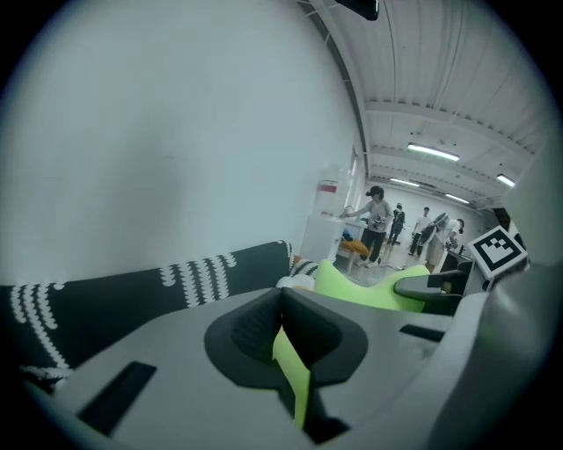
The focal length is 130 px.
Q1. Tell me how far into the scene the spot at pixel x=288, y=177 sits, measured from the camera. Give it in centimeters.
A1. 85 centimeters.

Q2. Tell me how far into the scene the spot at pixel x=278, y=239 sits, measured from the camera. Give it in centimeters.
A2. 94 centimeters.

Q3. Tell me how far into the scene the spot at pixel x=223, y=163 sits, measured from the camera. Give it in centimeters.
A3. 48 centimeters.

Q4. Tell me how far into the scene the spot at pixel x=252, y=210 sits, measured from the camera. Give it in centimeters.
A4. 68 centimeters.

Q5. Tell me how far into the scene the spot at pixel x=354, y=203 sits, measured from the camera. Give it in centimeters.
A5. 445 centimeters.

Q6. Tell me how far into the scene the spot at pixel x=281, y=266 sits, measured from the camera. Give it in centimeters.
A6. 86 centimeters.

